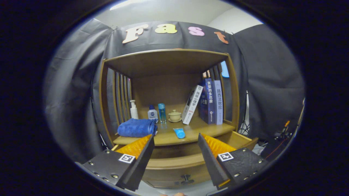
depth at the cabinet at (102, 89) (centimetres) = 25
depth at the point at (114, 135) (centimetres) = 29
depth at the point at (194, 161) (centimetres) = 28
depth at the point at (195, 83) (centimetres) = 66
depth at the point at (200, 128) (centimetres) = 41
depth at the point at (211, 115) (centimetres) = 43
